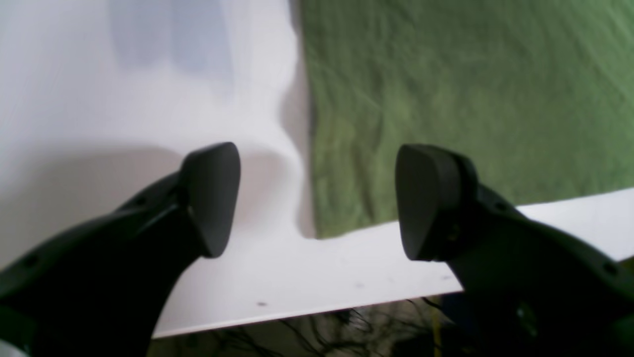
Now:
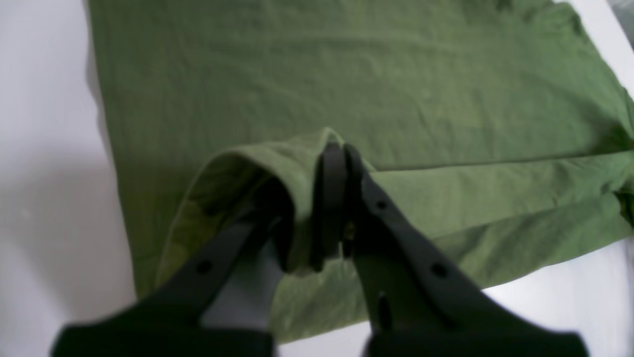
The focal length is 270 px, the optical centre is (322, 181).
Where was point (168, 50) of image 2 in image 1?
out of view
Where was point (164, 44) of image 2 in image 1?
out of view
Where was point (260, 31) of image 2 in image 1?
out of view
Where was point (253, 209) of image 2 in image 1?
on the gripper
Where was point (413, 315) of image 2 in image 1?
on the gripper
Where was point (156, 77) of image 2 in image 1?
out of view
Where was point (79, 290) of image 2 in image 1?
out of view
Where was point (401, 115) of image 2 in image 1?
out of view
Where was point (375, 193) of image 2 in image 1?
on the gripper
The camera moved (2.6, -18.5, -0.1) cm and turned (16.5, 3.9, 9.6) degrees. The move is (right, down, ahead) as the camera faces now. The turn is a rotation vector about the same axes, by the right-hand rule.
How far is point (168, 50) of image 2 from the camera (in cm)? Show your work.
Match in image 1: out of view, so can't triangulate
Depth ≈ 21.7 cm
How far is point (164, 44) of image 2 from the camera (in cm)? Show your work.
Match in image 1: out of view, so can't triangulate
Depth ≈ 21.8 cm
